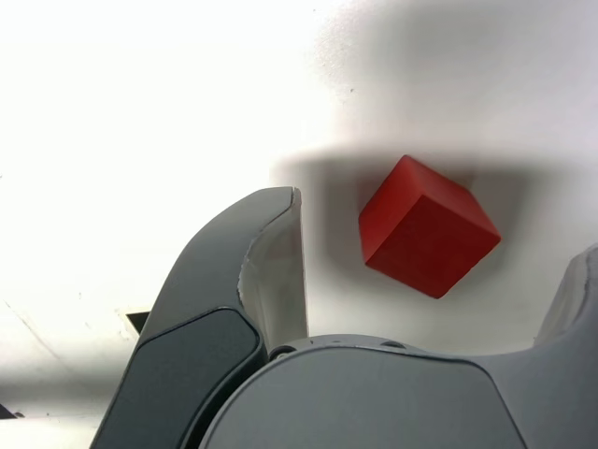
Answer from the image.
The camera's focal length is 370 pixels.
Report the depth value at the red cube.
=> I'd say 145 mm.
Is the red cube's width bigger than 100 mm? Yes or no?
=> no
